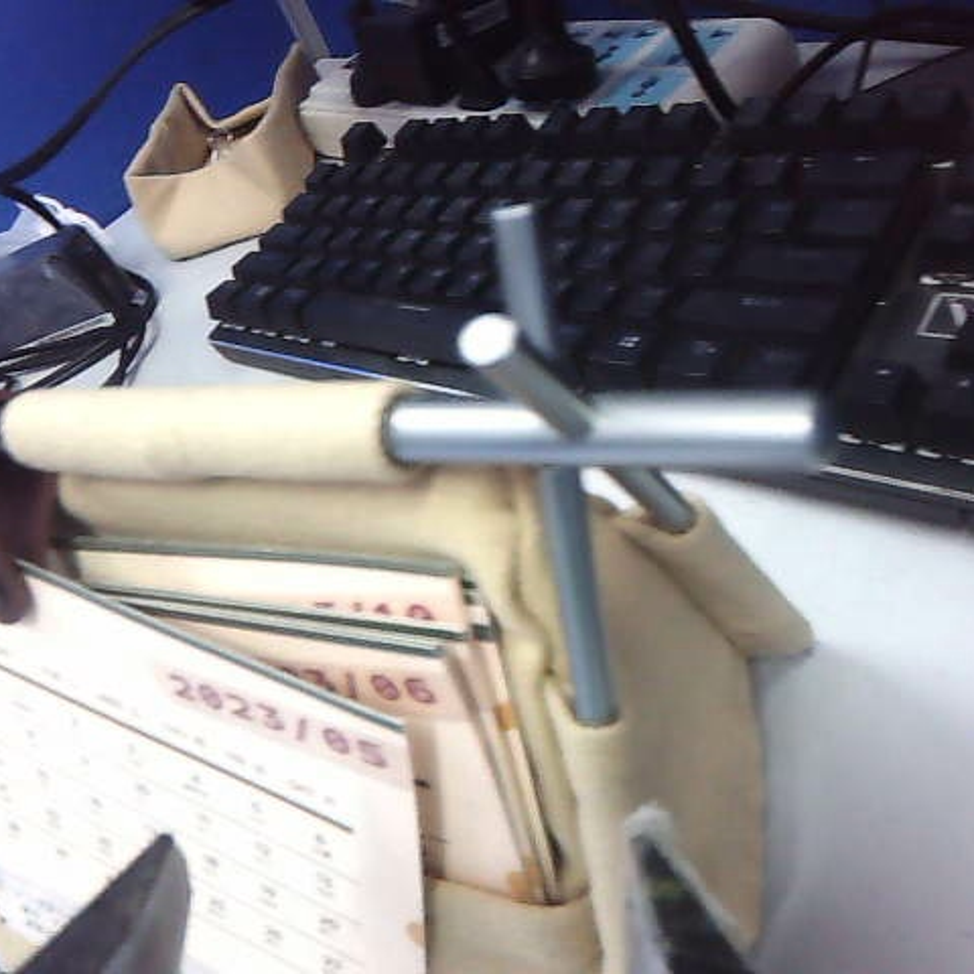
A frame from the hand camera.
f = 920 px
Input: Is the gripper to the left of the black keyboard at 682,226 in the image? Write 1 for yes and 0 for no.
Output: 1
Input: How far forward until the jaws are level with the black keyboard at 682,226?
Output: 24.0 centimetres
